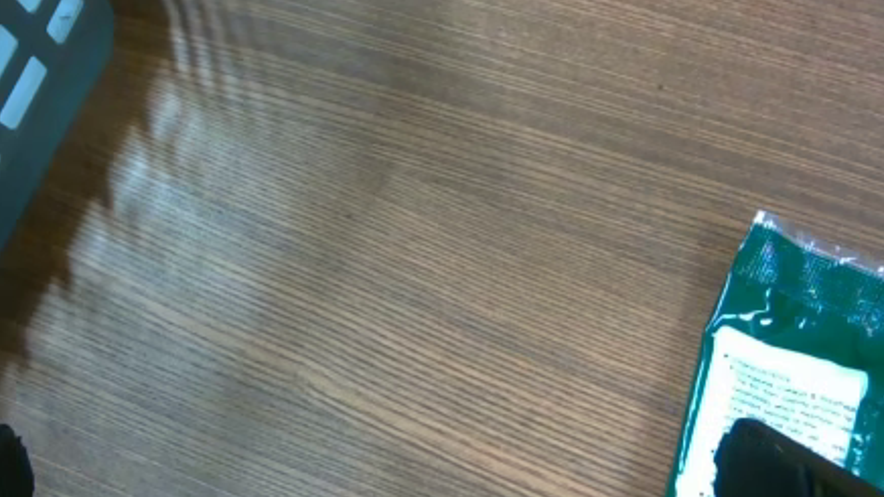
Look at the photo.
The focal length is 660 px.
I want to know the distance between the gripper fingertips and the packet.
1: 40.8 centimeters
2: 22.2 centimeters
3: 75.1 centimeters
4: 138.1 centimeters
2
